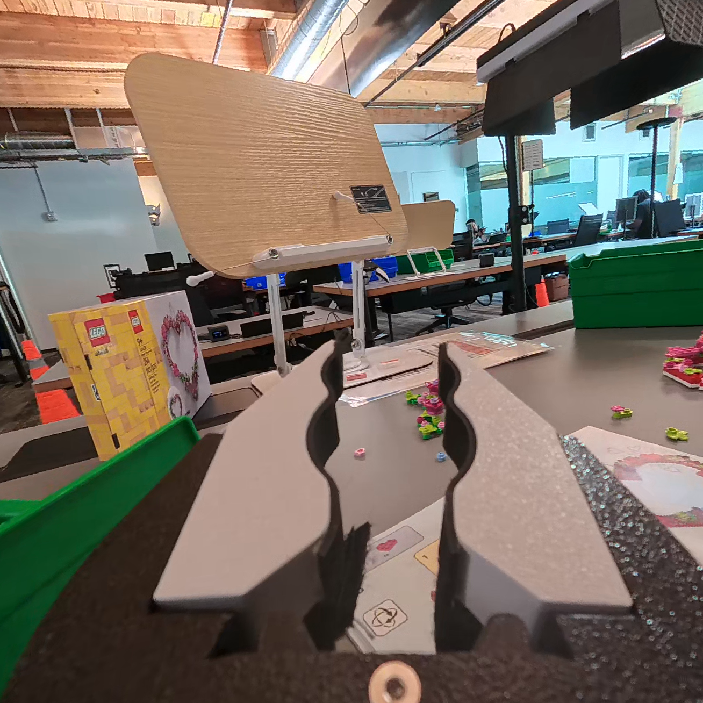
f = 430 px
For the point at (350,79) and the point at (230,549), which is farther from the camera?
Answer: point at (350,79)
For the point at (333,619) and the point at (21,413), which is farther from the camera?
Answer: point at (21,413)
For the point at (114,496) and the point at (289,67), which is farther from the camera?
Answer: point at (289,67)
